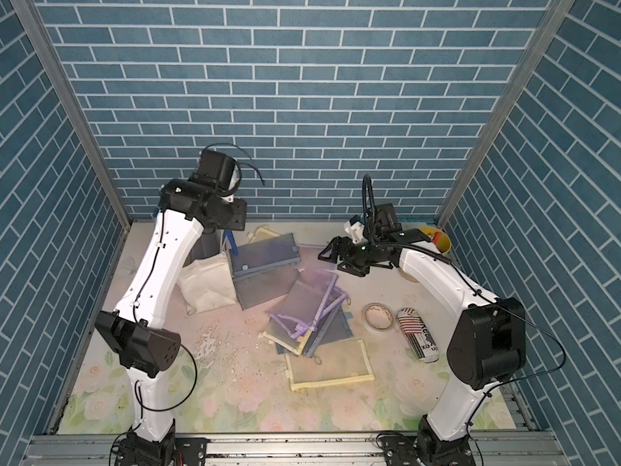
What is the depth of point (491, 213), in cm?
99.1
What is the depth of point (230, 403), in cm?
83.1
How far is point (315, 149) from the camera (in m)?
1.04
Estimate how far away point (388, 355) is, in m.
0.91
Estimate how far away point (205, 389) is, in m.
0.85
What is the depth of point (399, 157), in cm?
106.3
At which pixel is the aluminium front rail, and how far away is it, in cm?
(68, 458), 75.9 cm
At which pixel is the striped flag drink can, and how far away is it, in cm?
(413, 327), 92.7 cm
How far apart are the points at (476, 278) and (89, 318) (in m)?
1.24
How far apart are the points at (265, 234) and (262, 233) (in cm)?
1.2
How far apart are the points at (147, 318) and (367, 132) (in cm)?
83.3
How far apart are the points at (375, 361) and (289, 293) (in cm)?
30.4
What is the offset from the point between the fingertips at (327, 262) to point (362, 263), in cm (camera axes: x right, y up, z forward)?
6.7, 0.3, -10.7
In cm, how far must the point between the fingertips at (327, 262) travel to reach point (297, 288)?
16.8
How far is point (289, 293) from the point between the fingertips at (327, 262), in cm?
17.3
